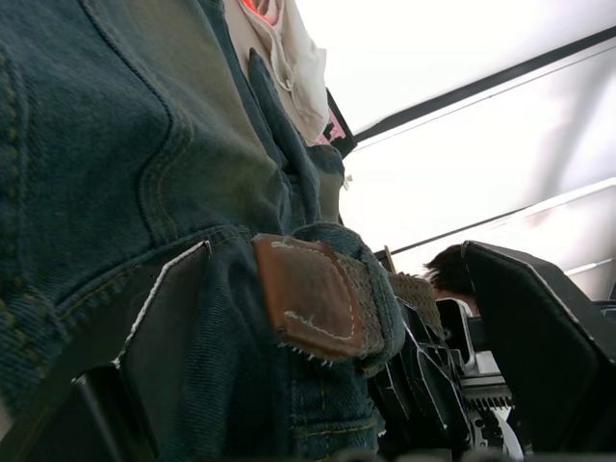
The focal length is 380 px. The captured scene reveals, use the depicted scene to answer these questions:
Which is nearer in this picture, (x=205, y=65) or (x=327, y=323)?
(x=327, y=323)

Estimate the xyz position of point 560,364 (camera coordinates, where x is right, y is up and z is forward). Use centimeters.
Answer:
(4.5, -2.4, 6.5)

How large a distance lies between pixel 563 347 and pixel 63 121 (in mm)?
113

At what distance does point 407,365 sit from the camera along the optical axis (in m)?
0.133

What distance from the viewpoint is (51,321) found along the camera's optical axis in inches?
3.24

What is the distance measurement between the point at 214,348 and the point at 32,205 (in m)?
0.059

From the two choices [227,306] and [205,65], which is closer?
[227,306]

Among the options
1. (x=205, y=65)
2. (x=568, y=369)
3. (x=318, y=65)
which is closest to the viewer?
(x=568, y=369)

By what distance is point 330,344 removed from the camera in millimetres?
91

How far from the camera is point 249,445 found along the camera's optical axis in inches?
4.20

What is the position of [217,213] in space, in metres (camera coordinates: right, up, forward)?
(-0.038, 0.007, 0.165)

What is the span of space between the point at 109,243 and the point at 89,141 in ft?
0.091

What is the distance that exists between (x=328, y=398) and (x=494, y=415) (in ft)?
0.327

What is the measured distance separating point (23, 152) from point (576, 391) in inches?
4.49

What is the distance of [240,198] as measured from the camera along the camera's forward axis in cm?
19.6

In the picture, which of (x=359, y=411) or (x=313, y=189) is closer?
(x=359, y=411)

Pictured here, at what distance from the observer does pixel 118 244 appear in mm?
107

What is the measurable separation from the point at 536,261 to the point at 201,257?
0.076m

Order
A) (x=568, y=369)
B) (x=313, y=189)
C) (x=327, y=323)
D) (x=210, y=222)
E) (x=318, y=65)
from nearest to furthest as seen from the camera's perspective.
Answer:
1. (x=568, y=369)
2. (x=327, y=323)
3. (x=210, y=222)
4. (x=313, y=189)
5. (x=318, y=65)

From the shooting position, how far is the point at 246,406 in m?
0.109

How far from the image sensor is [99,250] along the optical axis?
0.100 m

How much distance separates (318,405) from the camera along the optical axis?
109mm

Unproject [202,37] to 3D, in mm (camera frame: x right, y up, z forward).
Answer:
(-66, 125, 245)
